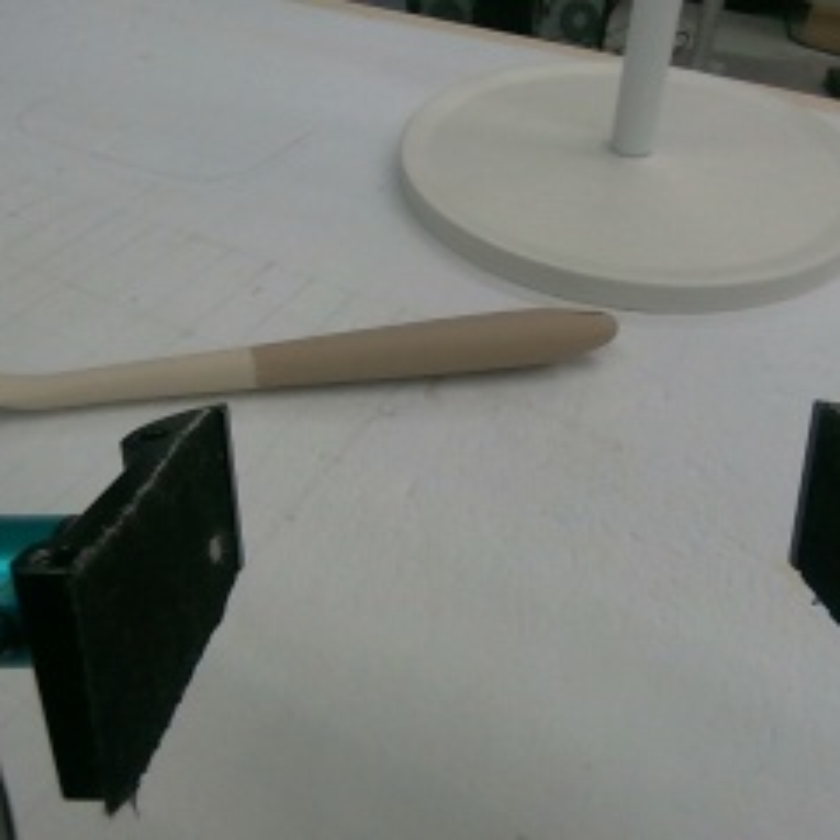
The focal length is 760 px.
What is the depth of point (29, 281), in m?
0.283
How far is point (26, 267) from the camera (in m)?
0.291
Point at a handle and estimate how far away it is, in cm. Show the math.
Location: (533, 337)
Opposite edges: (253, 365), (615, 329)
Span in pixels = √((615 - 253)² + (365 - 329)²) = 364 px
Real span ≈ 11.5 cm
Distance = focal length × real span / span in pixels = 760 × 11.5 / 364 = 24.0 cm
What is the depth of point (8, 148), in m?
0.360
